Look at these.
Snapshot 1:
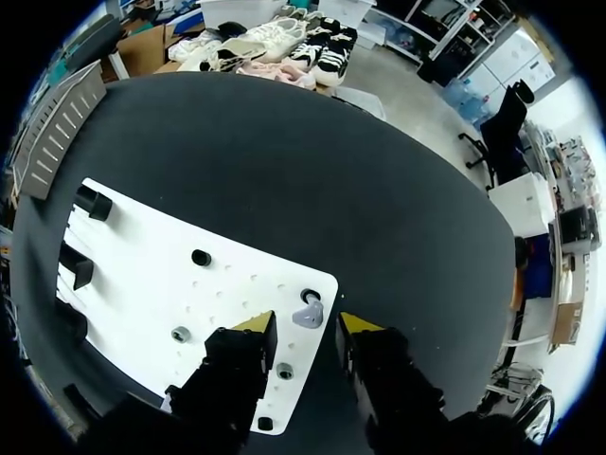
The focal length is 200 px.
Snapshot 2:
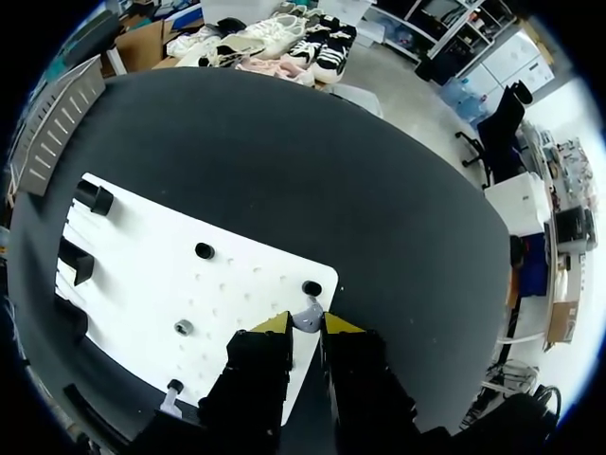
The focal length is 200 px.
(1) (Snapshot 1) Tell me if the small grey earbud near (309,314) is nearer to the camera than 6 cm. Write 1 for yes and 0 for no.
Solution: 0
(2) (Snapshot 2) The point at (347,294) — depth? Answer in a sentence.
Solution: The depth at the point at (347,294) is 15.8 cm.
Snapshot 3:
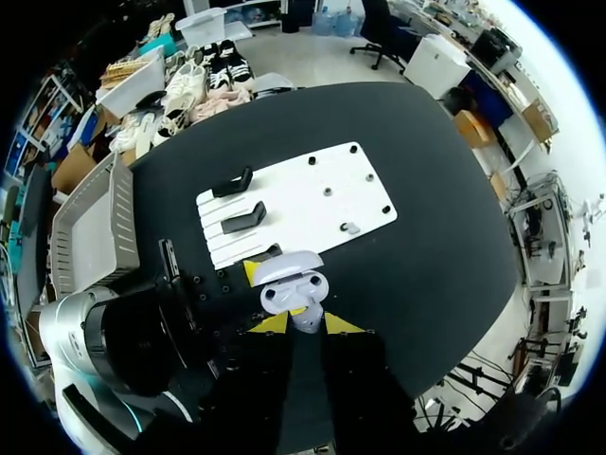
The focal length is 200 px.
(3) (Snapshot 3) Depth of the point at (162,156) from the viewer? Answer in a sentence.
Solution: The point at (162,156) has a depth from the camera of 30.8 cm.
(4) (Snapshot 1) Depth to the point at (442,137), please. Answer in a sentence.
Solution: Measured from the camera, the point at (442,137) is 136.5 cm away.
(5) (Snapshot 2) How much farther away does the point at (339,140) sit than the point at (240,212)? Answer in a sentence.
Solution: The point at (339,140) is more remote from the camera than the point at (240,212) by 3.1 cm.
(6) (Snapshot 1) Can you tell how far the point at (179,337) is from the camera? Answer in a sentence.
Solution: The point at (179,337) lies at roughly 10.7 cm from the camera.
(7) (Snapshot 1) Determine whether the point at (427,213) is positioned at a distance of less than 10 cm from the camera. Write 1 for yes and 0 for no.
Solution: 0
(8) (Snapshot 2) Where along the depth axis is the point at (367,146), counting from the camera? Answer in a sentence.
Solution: Relative to the camera, the point at (367,146) sits at a depth of 18.7 cm.
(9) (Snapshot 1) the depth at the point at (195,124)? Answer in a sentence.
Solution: Judging by eye, the point at (195,124) is 15.3 cm from the camera.
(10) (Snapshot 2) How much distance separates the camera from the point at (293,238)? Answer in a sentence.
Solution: From where the picture was taken, the point at (293,238) is about 15.6 cm away.
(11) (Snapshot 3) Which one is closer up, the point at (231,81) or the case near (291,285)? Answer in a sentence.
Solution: For the point at (231,81) versus the case near (291,285), closer to the camera is the case near (291,285).
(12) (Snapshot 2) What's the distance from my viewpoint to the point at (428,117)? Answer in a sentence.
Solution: Measured from the camera, the point at (428,117) is 140.2 cm away.
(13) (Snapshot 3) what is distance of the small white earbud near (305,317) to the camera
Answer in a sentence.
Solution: Seen from the camera, the small white earbud near (305,317) lies at a depth of 12.0 cm.
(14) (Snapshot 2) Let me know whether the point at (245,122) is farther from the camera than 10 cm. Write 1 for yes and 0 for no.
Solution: 1
